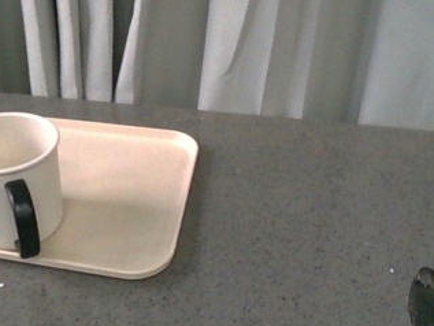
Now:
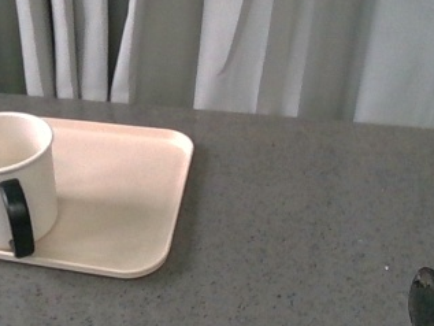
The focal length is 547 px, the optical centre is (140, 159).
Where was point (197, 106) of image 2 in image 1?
[202, 107]
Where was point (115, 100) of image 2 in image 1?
[119, 101]
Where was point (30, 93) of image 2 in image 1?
[35, 93]
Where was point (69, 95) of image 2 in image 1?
[73, 95]
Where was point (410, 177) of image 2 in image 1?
[414, 180]
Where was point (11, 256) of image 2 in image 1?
[17, 257]
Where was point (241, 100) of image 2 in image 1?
[246, 102]
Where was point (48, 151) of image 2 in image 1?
[54, 151]
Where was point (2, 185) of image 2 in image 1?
[7, 185]
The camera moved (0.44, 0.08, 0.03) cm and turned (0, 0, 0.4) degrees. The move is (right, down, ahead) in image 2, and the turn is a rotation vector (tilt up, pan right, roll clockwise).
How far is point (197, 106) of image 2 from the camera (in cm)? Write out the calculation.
Same point in image 1: (202, 107)
Lens distortion: small
Corrected for the turn = (202, 107) rotated by (0, 0, -0.4) degrees = (202, 107)
Shift in x = 202 - 197 = 5 px, too small to triangulate
Depth ≈ 67.5 cm
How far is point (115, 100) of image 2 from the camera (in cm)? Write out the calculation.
Same point in image 1: (119, 101)
Lens distortion: small
Corrected for the turn = (119, 101) rotated by (0, 0, -0.4) degrees = (119, 101)
Shift in x = 119 - 115 = 4 px, too small to triangulate
Depth ≈ 69.7 cm
